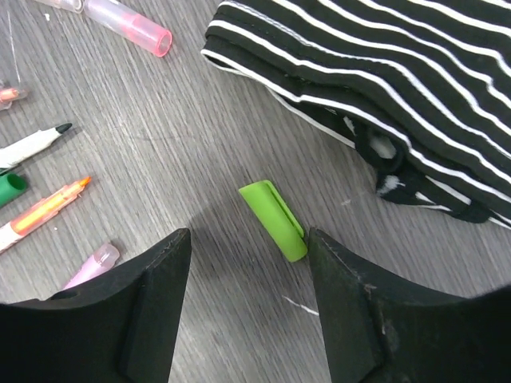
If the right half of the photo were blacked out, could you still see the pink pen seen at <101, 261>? yes
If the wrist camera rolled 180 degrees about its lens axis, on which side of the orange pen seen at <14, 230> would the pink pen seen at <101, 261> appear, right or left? left
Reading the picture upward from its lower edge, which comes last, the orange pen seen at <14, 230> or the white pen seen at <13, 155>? the white pen
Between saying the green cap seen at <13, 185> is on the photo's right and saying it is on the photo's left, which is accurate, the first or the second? the second
